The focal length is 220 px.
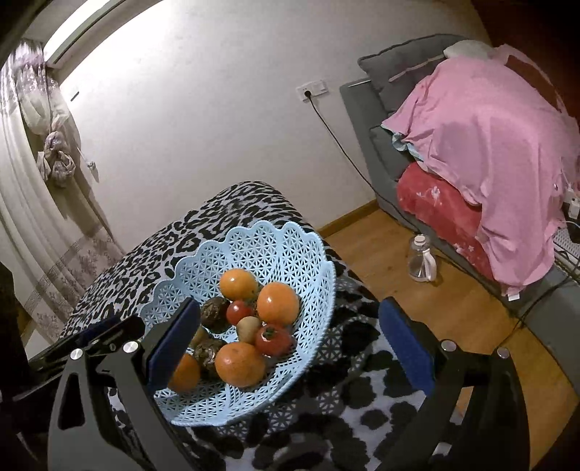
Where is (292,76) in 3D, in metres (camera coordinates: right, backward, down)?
(0.028, -1.031, -0.915)

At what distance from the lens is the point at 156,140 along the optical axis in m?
1.019

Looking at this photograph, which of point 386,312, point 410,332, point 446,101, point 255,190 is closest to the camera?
point 410,332

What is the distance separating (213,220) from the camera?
1.515 feet

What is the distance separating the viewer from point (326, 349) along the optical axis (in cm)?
15.9

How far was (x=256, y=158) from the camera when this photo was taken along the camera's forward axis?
119.8 centimetres

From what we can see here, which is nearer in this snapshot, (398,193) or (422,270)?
(422,270)

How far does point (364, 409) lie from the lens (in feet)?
0.348

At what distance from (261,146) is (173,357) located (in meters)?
1.241

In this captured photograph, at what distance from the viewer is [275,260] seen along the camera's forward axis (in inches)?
9.53

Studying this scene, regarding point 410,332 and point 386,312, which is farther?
point 386,312

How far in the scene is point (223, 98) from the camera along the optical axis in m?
1.012

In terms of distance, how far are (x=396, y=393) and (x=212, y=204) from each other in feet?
1.846

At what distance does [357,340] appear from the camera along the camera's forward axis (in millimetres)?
154

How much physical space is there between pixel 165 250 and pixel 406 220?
1.213 metres

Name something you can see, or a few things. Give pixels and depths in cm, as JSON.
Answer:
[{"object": "wooden floor", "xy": [453, 312], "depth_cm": 70.4}]

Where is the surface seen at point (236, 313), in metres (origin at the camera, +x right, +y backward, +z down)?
(-0.049, -0.199, 0.072)

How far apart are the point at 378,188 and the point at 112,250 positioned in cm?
180.3
